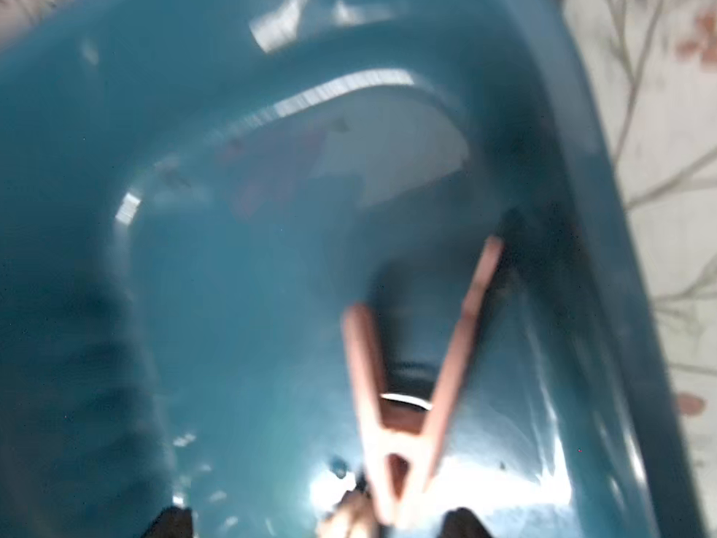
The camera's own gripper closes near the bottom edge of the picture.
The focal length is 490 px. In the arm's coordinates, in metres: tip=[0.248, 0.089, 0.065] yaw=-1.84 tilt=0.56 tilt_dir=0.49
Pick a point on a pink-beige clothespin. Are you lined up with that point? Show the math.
Pink-beige clothespin: at (399, 427)
Where the gripper would land: (379, 455)
Gap right in the picture ~ 0.004 m
Gap up in the picture ~ 0.006 m
Picture right, in the arm's axes = (cos(yaw), sin(yaw)) = (cos(-1.84), sin(-1.84)) = (-0.266, -0.964)
Picture up, in the arm's axes = (-sin(yaw), cos(yaw)) = (0.964, -0.266)
Move = gap right * picture right + gap up * picture up = 0.004 * (-0.266, -0.964) + 0.006 * (0.964, -0.266) = (0.005, -0.005) m
Target = tip + move = (0.248, 0.089) + (0.005, -0.005) = (0.253, 0.084) m
Length of the move = sqrt(0.005**2 + (-0.005)**2) = 0.007 m
Lined up (within 0.02 m)? 0.007 < 0.02, so yes
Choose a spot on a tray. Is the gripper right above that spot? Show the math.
Tray: at (38, 190)
Where the gripper would land: (379, 455)
Gap right in the picture ~ -0.104 m
Gap up in the picture ~ 0.065 m
Picture right, in the arm's axes = (cos(yaw), sin(yaw)) = (cos(-1.84), sin(-1.84)) = (-0.266, -0.964)
Picture up, in the arm's axes = (-sin(yaw), cos(yaw)) = (0.964, -0.266)
Move = gap right * picture right + gap up * picture up = -0.104 * (-0.266, -0.964) + 0.065 * (0.964, -0.266) = (0.090, 0.083) m
Target = tip + move = (0.248, 0.089) + (0.090, 0.083) = (0.338, 0.172) m
Length of the move = sqrt(0.090**2 + 0.083**2) = 0.122 m
Lined up (within 0.02 m)? 0.122 >= 0.02, so no
